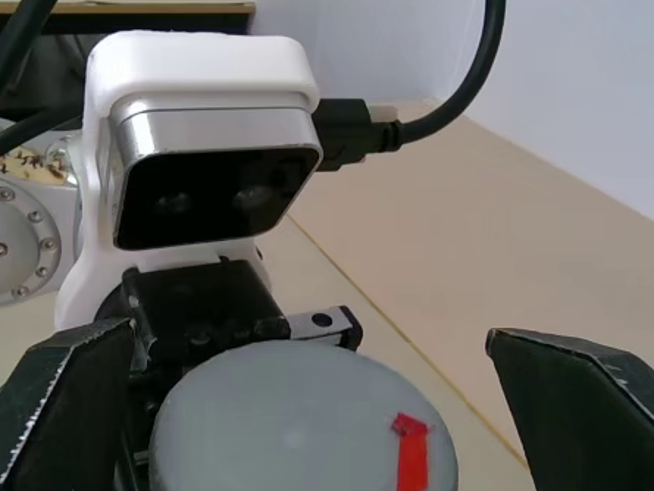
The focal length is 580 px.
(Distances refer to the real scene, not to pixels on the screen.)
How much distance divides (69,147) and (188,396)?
12.6cm

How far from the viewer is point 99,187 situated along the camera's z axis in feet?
0.430

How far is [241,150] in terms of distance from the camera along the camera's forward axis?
0.378 feet

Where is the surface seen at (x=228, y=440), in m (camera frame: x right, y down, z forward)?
(-0.015, 0.031, 0.089)

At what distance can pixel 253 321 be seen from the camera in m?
0.146

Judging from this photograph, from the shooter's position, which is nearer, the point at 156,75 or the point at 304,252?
the point at 156,75

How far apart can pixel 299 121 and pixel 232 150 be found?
0.054 ft

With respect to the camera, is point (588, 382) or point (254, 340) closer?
point (588, 382)

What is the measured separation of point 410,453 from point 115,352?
0.049 meters

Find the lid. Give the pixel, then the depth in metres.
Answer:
(299,468), 0.085 metres

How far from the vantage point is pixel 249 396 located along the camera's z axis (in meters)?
0.098

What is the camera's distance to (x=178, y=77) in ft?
0.365

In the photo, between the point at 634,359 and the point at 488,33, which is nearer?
the point at 634,359

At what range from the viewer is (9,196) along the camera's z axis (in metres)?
0.180

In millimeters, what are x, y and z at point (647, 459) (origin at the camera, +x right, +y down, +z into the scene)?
(36, 24, 67)

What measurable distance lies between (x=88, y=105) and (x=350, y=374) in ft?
0.242

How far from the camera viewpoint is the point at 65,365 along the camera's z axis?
2.71 inches

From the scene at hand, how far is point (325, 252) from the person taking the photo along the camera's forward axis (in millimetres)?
516
